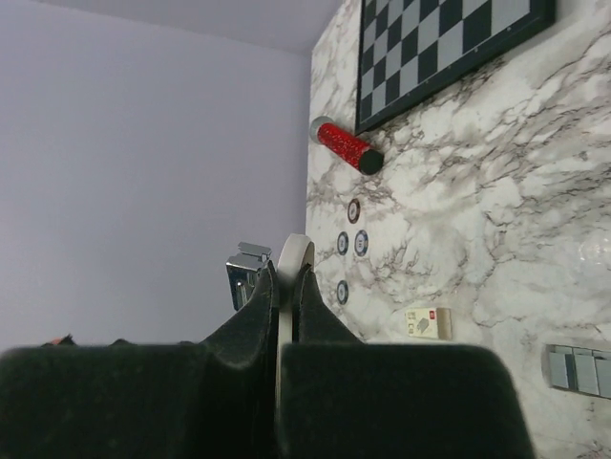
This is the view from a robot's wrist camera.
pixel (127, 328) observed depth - 28.7 in
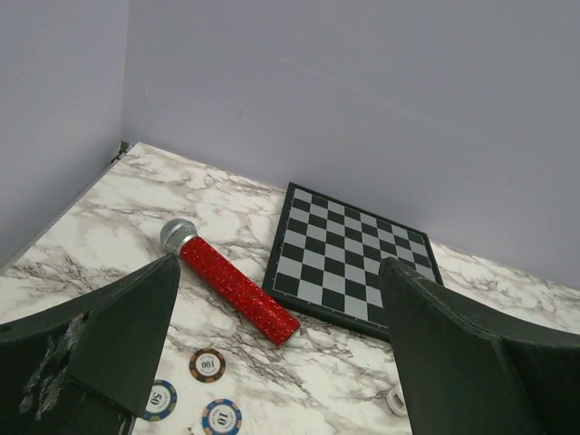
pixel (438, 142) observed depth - 26.4 in
